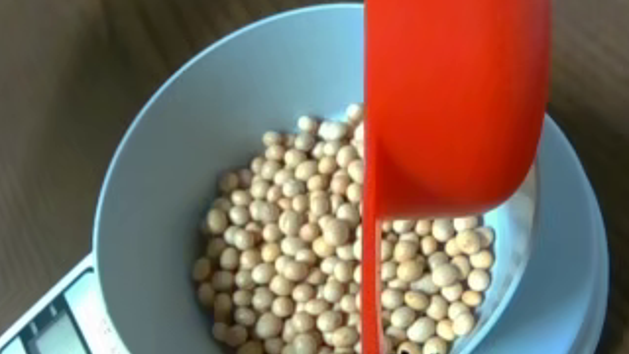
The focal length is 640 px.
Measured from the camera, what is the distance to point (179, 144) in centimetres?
20.0

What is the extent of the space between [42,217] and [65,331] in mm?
74

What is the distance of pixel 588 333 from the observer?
0.181 m

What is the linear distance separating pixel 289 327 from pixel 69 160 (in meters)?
0.175

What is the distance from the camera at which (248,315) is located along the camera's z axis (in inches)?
7.49

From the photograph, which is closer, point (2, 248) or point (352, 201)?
point (352, 201)

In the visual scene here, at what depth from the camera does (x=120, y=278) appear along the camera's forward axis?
175 millimetres

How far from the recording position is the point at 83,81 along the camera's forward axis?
1.094 feet

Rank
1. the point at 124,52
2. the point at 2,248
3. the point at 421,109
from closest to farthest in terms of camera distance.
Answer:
the point at 421,109 < the point at 2,248 < the point at 124,52

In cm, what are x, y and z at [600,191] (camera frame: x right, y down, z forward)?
(10.4, 0.5, 22.4)

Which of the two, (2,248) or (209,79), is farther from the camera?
(2,248)

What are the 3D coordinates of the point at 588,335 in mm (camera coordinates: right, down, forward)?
(82, 47, 182)

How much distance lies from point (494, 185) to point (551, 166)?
0.314 ft

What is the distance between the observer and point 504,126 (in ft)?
0.340

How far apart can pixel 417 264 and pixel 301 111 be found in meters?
0.067

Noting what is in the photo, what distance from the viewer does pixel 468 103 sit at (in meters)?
0.102

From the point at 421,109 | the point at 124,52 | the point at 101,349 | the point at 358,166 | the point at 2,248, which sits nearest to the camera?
the point at 421,109

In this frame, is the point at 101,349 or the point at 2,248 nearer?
the point at 101,349

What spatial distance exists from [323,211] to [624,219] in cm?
10.8

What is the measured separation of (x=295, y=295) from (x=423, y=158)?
0.094 metres

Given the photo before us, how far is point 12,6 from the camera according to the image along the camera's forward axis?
1.247 feet

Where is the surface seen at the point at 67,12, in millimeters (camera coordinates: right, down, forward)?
(-134, -89, 363)

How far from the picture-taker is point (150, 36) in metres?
0.334
